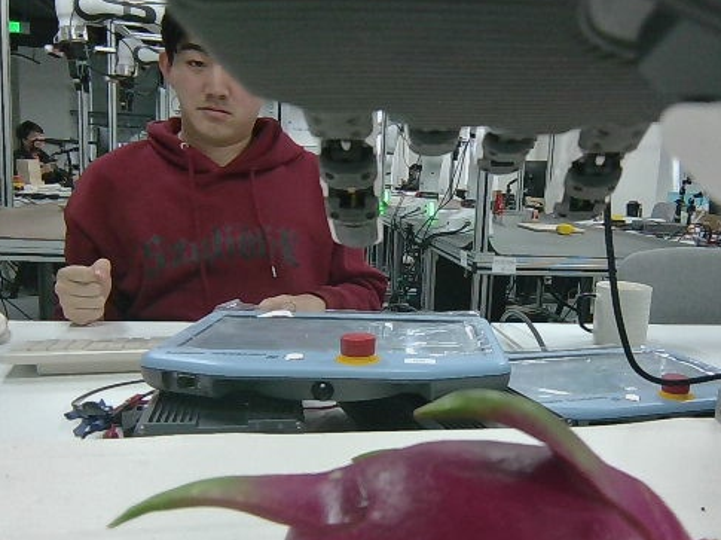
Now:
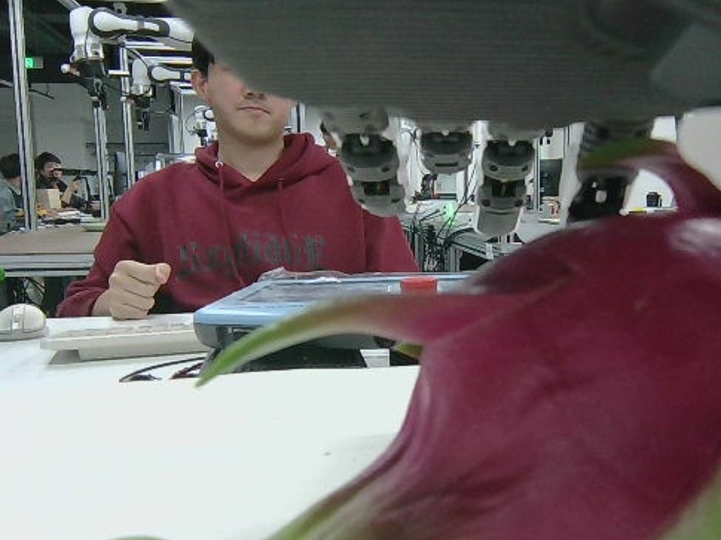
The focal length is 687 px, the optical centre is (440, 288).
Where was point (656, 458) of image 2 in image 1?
out of view
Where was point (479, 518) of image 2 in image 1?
out of view
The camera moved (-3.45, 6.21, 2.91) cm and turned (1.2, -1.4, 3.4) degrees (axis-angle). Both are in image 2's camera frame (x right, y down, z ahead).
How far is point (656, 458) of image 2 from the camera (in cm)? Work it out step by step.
In image 1: out of view, so can't triangulate
Estimated depth ≈ 11.3 cm
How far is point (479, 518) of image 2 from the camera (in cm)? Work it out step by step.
In image 1: out of view, so can't triangulate
Estimated depth ≈ 13.1 cm
